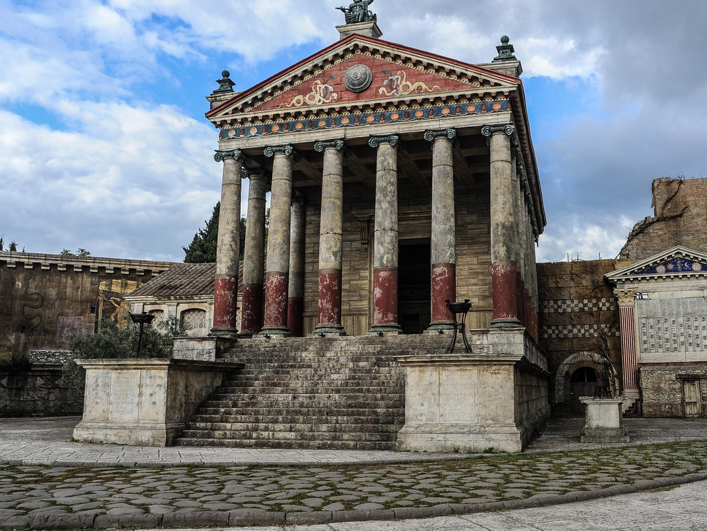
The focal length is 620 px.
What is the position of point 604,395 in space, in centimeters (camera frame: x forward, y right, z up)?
(2334, 984, -509)

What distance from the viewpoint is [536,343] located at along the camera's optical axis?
69.2ft

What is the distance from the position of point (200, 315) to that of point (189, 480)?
23.5 metres

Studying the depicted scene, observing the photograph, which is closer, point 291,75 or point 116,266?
point 291,75

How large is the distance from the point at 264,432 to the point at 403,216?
41.3 ft

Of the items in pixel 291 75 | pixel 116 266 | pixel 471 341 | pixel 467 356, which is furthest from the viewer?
pixel 116 266

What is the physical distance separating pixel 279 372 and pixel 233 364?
1122 millimetres

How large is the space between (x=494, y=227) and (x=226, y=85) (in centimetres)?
1053

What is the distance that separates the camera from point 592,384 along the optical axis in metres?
23.7

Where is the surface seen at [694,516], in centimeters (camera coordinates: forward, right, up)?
(502, 293, -217)

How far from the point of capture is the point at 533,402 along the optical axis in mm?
14131

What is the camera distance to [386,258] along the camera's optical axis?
17.8 metres

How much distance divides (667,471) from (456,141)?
12995 mm

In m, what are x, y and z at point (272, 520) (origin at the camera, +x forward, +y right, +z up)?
(5.37, -0.67, -2.14)

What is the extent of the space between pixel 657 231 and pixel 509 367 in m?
17.5

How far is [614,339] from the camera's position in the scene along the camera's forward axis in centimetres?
2332

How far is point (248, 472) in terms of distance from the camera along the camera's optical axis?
8.34 m

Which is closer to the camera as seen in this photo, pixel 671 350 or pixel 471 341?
pixel 471 341

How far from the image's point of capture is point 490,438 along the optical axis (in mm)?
10318

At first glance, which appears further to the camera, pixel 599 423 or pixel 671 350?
pixel 671 350

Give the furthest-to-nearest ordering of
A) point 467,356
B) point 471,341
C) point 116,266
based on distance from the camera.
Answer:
point 116,266, point 471,341, point 467,356

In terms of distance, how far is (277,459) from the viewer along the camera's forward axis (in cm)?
978

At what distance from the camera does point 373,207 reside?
24.0 m
